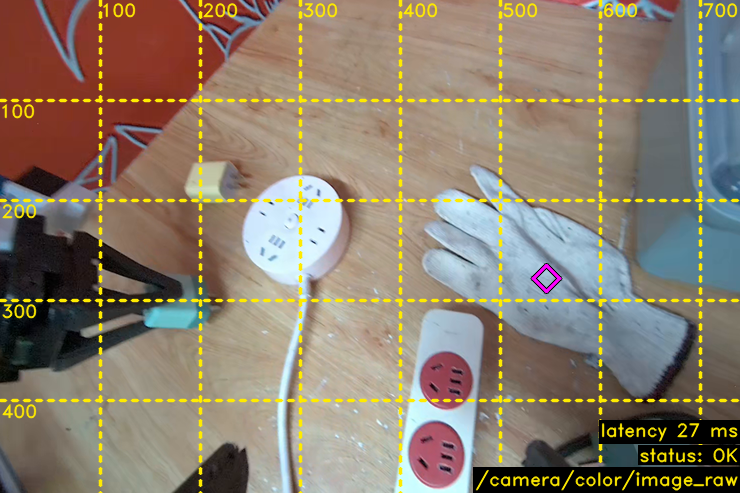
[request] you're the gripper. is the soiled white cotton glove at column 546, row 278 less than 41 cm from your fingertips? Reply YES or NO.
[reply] YES.
